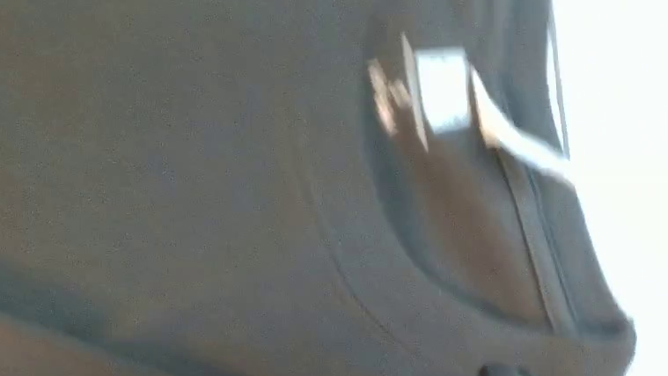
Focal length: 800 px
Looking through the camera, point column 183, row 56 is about 23.9 cm away.
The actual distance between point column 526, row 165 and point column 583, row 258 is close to 3.9 cm.
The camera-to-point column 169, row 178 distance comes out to 24.0 cm.
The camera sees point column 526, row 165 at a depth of 26.5 cm.
